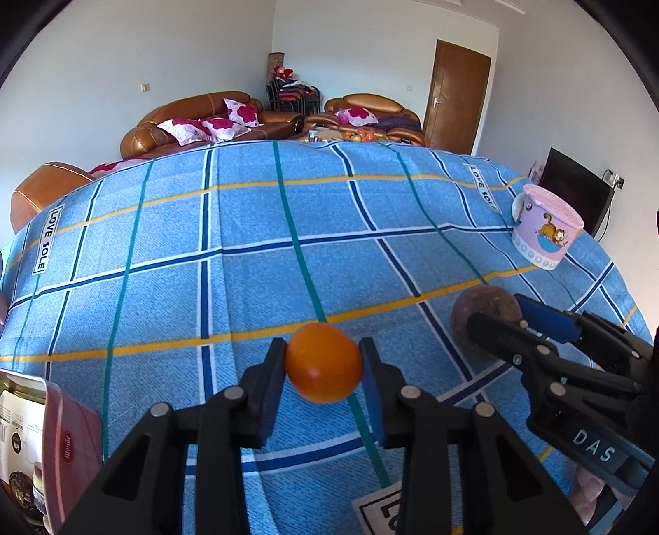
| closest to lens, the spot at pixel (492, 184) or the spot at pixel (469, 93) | the spot at pixel (492, 184) |
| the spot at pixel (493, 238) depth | 27 cm |
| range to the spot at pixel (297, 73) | 296 cm |
